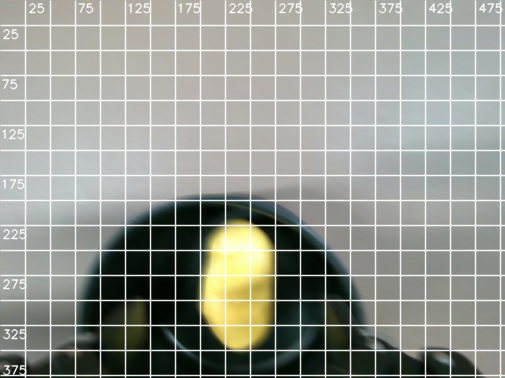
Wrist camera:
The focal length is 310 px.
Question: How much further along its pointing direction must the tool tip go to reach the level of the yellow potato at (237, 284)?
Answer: Approx. 4.1 cm.

